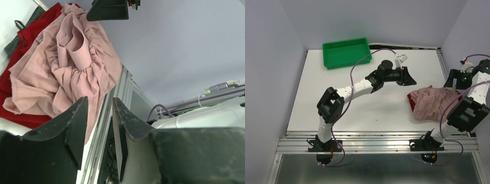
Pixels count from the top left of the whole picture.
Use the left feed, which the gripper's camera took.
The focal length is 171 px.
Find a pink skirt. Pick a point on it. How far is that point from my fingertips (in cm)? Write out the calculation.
Where the fingertips would meet: at (99, 100), depth ~ 14.9 cm
Pink skirt: at (75, 66), depth ~ 31.4 cm
Forward = object depth - fingertip depth = 31.4 - 14.9 = 16.5 cm
Right of the fingertips ~ -5.1 cm
Down from the fingertips ~ -4.4 cm
Straight-line distance = sqrt(forward**2 + right**2 + down**2) = sqrt(16.5**2 + (-5.1)**2 + (-4.4)**2) = 17.8 cm
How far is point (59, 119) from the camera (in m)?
0.092
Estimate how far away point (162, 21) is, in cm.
48.7
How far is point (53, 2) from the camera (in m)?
0.508
